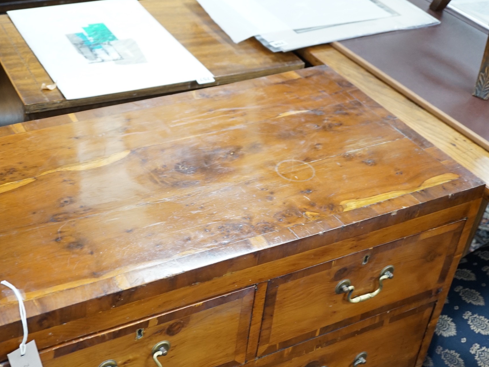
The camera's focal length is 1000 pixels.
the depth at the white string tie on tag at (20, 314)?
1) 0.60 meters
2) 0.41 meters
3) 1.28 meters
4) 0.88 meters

3) 1.28 meters

